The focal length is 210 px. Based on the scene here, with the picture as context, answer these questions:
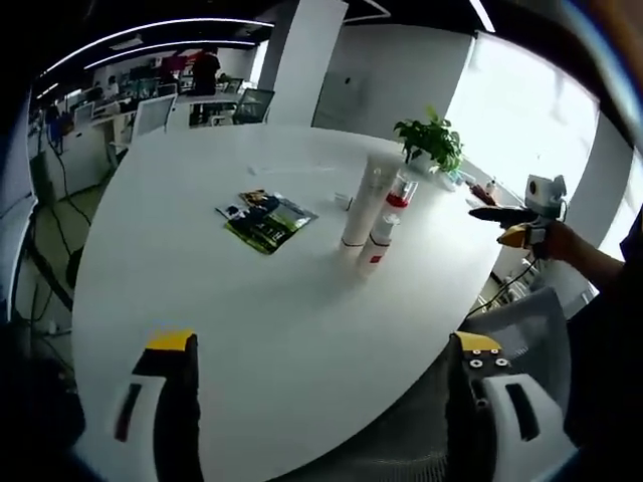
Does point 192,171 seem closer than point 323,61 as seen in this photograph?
Yes

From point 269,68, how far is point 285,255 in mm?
3076

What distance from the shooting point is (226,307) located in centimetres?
24.9

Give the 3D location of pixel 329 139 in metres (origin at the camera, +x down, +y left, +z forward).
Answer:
(-0.530, -0.018, 1.013)

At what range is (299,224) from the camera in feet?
1.361

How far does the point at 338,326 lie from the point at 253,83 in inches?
242.57

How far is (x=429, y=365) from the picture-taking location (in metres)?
0.249

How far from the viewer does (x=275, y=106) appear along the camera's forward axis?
2412 mm

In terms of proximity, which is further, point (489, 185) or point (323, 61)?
point (323, 61)

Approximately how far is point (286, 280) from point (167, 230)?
245mm

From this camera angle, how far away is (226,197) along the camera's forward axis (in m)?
0.425

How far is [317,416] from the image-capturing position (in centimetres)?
17.6

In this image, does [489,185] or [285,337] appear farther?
[489,185]

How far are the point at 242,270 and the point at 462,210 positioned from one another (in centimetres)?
91.5

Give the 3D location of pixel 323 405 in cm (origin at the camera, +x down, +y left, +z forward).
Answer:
(18.6, 0.3, 18.8)

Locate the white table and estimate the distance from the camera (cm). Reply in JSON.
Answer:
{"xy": [251, 301], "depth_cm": 26.7}

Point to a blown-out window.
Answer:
(522, 110)

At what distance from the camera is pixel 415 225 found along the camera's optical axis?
547 millimetres

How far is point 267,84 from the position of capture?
225.8cm
